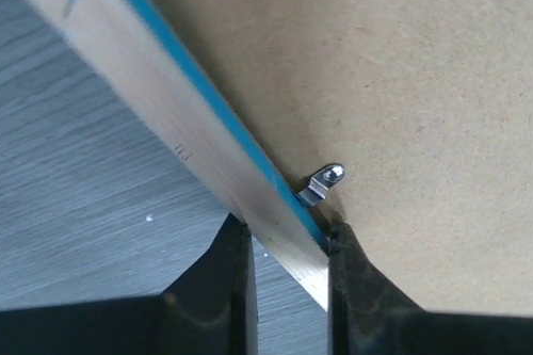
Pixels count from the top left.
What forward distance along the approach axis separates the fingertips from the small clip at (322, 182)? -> 1 centimeter
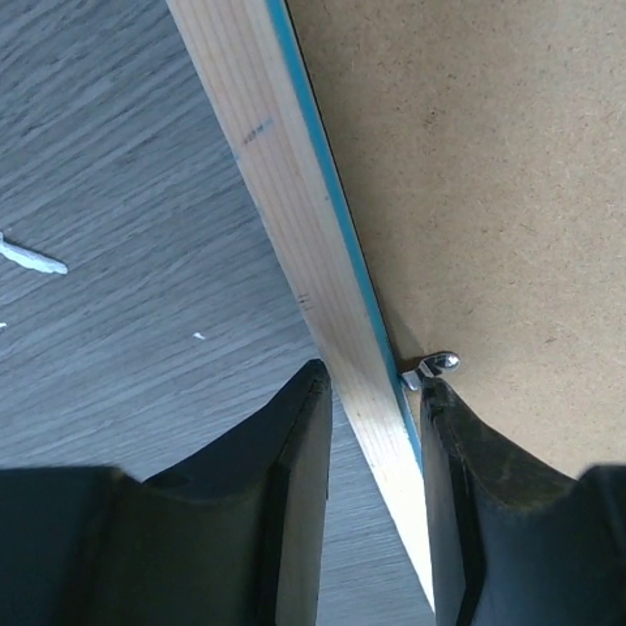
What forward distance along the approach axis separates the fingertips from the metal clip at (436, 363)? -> 1 centimeter
